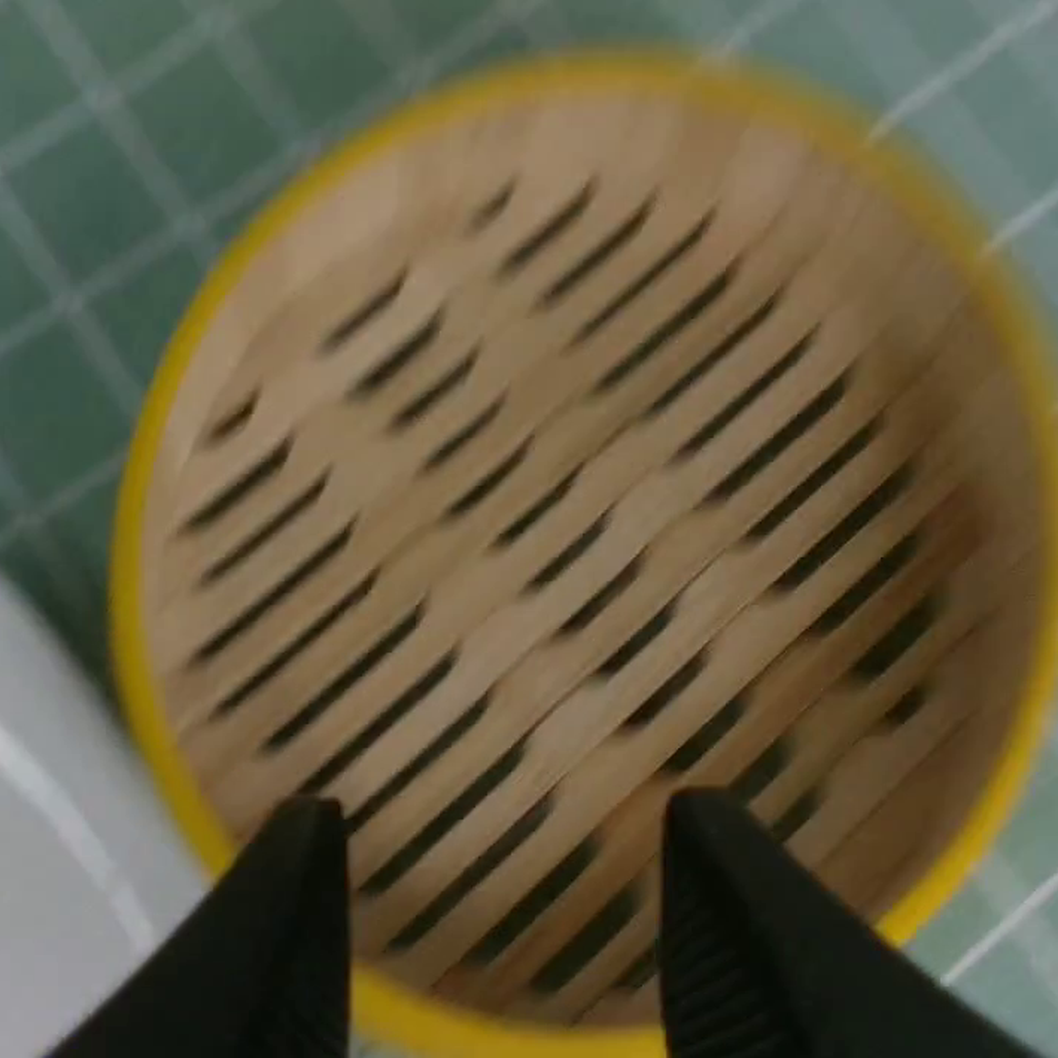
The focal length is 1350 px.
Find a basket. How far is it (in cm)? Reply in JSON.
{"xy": [598, 538], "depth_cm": 33.2}
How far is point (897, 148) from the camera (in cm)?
38.5
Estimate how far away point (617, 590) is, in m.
0.331
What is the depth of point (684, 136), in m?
0.347
